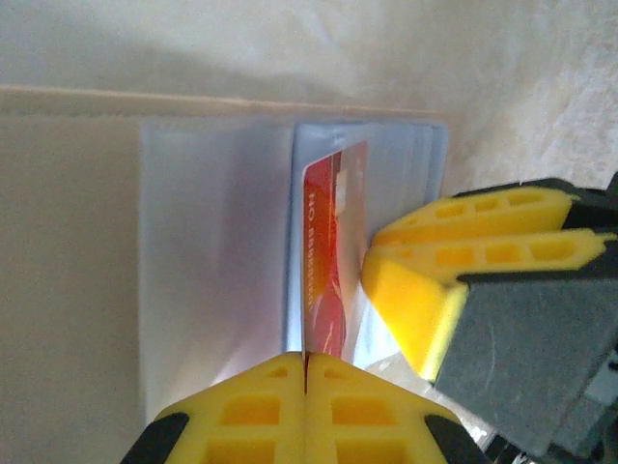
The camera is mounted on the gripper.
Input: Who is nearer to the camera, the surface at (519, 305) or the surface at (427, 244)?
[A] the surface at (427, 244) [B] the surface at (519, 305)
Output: B
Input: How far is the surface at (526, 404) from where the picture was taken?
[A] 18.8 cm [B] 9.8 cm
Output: B
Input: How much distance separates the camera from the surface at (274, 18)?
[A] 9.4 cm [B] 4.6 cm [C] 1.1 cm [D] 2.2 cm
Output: A
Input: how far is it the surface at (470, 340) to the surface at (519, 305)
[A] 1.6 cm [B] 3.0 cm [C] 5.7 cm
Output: A
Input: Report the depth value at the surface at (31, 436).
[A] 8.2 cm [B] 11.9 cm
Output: A
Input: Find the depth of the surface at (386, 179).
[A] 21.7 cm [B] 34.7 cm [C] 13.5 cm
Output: C
